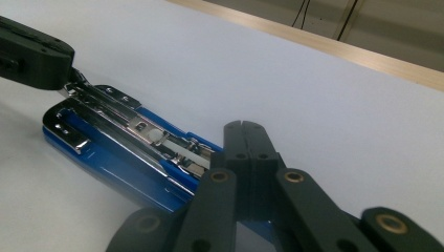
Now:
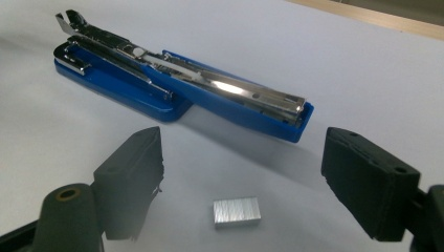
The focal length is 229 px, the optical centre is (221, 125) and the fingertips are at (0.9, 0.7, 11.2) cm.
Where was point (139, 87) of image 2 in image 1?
[153, 178]
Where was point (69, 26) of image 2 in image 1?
[65, 89]
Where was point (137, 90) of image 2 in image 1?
[150, 182]
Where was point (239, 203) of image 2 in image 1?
out of view
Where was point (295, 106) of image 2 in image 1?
out of view
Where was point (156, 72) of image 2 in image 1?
[181, 172]
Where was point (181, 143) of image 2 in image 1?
out of view
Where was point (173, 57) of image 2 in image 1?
[201, 145]
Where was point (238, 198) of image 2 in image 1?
out of view
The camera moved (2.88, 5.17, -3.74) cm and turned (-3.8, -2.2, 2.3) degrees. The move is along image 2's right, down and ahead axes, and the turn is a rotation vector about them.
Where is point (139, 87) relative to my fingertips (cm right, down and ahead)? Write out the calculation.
In image 1: (153, 178)
Lens distortion: small
With the camera's turn undone = (153, 178) rotated by (3.8, 2.2, -2.3) degrees = (165, 164)
Shift in y = 164 - 87 = 77 px
Pixels from centre = 164 - 125 = 39 px
Depth = (focal length * move down - pixels from centre * move ahead) / shift = (229 * 5.17 - 39 * (-3.74)) / 77 = (1183.93 - (-145.86)) / 77 = 1329.79 / 77 = 17.3 cm
Right of the camera = (x - centre x) * depth / focal length = (139 - 221) * 17.3 / 229 = -6.2 cm
Down from the camera = (y - centre y) * depth / focal length = (87 - 125) * 17.3 / 229 = -2.9 cm
From the fingertips = (right, down, depth) - fingertips = (-6.2, -2.9, 17.3) - (0.9, 0.7, 11.2) = (-7.1, -3.6, 6.1) cm
Would closing now pinch that exact spot? no
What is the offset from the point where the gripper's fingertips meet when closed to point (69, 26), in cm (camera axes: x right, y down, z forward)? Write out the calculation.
In image 1: (65, 89)
Lens distortion: small
With the camera's turn undone = (65, 89) rotated by (3.8, 2.2, -2.3) degrees = (74, 80)
Shift in y = 80 - 26 = 54 px
Pixels from centre = 80 - 125 = -45 px
Depth = (focal length * move down - pixels from centre * move ahead) / shift = (229 * 5.17 - (-45) * (-3.74)) / 54 = (1183.93 - 168.3) / 54 = 1015.63 / 54 = 18.8 cm
Right of the camera ≈ -12.7 cm
Down from the camera ≈ -8.2 cm
From the fingertips = (right, down, depth) - fingertips = (-12.7, -8.2, 18.8) - (0.9, 0.7, 11.2) = (-13.6, -8.9, 7.6) cm
Would closing now pinch that exact spot? no
